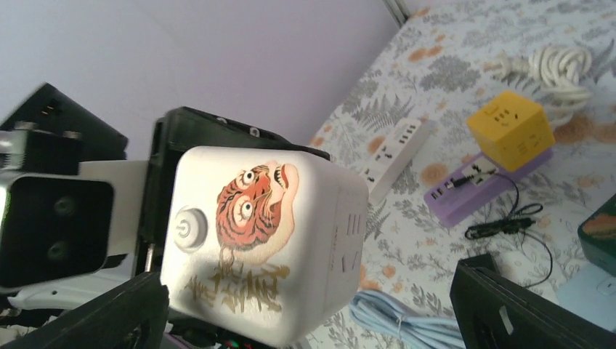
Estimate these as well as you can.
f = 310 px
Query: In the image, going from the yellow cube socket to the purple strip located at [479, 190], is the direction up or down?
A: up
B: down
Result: B: down
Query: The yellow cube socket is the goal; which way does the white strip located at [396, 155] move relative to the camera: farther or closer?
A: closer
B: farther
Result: A: closer
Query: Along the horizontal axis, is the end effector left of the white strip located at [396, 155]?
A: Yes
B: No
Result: A: Yes
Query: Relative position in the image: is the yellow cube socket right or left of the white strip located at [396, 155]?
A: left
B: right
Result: B: right
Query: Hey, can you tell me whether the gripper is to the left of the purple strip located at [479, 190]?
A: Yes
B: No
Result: A: Yes
